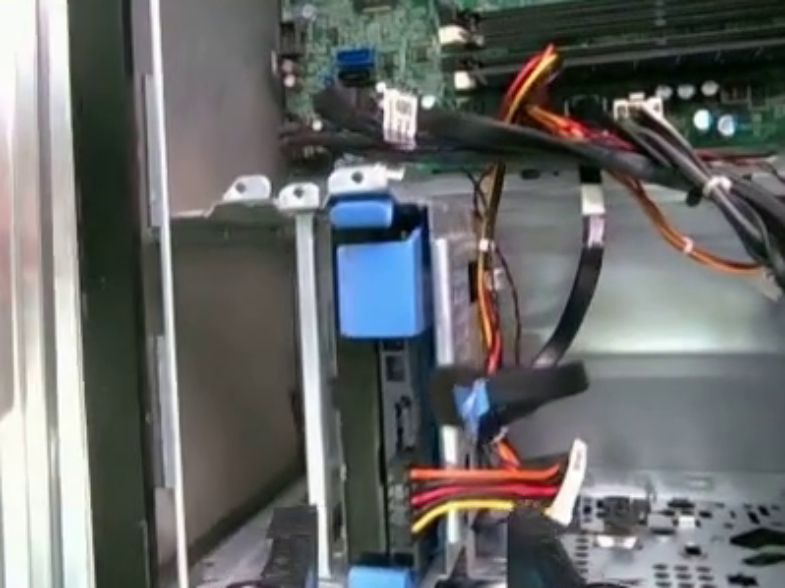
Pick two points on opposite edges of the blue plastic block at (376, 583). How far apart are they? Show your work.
Physical span ≈ 1.8 cm
Edge pixels: (349, 582), (412, 586)
Apparent span = √((412 - 349)² + (586 - 582)²) = 63 px
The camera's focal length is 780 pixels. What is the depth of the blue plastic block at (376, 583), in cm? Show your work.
Depth = focal length · physical span / apparent span = 780 · 1.8 / 63 = 22.3 cm
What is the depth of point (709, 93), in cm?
31.6
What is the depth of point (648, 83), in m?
0.33
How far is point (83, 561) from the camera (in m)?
0.43
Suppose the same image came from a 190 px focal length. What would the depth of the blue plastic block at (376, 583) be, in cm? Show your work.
Depth = focal length · physical span / apparent span = 190 · 1.8 / 63 = 5.4 cm
